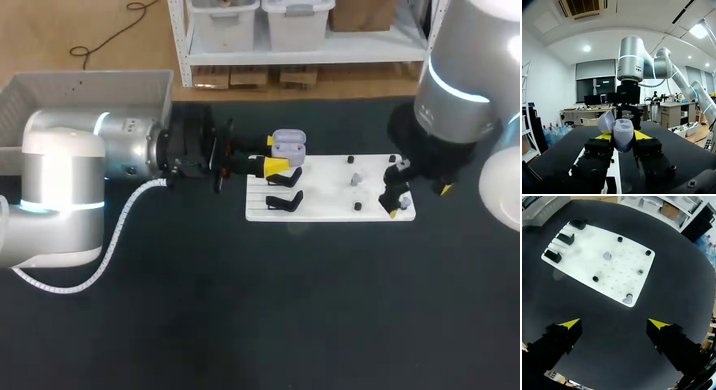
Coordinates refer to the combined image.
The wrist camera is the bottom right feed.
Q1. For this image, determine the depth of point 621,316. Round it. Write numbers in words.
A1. twenty centimetres

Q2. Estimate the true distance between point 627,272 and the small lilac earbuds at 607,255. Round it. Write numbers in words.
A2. six centimetres

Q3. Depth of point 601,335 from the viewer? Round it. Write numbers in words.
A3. nineteen centimetres

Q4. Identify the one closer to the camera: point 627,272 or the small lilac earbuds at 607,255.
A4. the small lilac earbuds at 607,255

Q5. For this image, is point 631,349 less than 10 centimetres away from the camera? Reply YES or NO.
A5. NO

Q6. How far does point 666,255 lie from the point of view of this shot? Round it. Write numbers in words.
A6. twenty-two centimetres

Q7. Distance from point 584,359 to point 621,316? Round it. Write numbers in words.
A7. sixteen centimetres

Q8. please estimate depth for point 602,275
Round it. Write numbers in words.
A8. twenty centimetres

